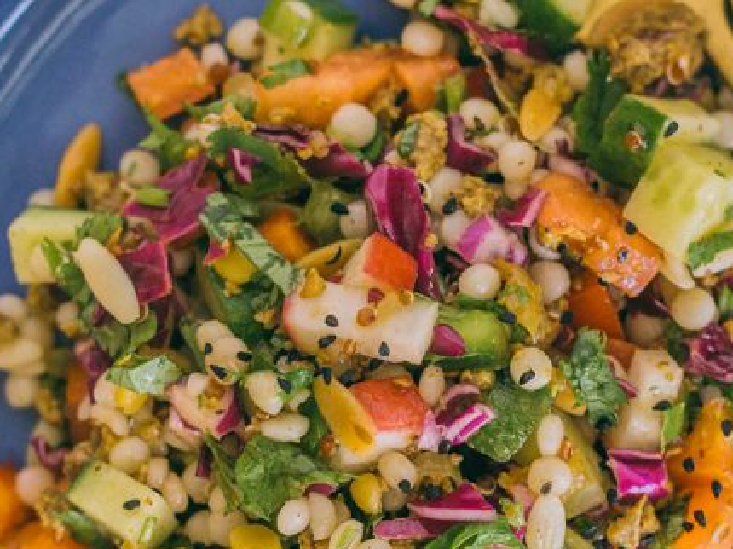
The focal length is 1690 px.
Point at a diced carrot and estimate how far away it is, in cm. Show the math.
Position in the image: (353, 84)
Endpoints: (258, 103), (455, 62)
Apparent span = √((455 - 258)² + (103 - 62)²) = 201 px
True span ≈ 2.9 cm
Depth = focal length · true span / apparent span = 1690 · 2.9 / 201 = 24.4 cm
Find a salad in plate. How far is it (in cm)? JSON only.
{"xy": [452, 454], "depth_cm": 22.8}
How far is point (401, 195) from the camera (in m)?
0.232
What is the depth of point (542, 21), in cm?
25.1
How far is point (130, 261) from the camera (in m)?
0.236
